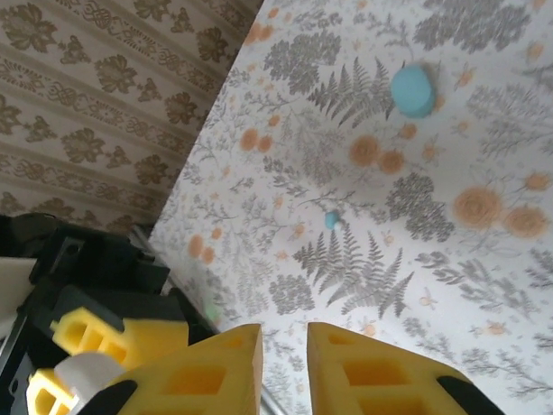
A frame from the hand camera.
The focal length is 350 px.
| the spot at pixel 242,293 depth (from camera) (inches) | 20 |
| nearest pick (the spot at pixel 440,4, the spot at pixel 40,263) | spot at pixel 40,263 |
| distance the spot at pixel 430,111 to the spot at pixel 242,293 (inches) | 14 |
| the spot at pixel 409,356 distance from lens (inches) | 3 |
| less depth (the spot at pixel 432,376 vs the spot at pixel 111,300) | spot at pixel 432,376 |
| camera range to the spot at pixel 430,111 (inches) | 15 |
